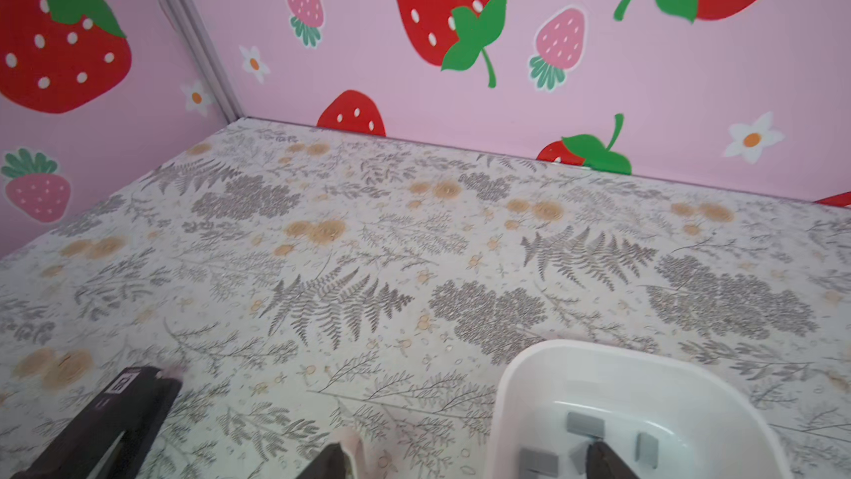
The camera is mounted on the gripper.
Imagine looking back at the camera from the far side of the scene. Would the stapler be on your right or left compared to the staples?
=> right
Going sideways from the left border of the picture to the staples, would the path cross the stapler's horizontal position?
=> yes
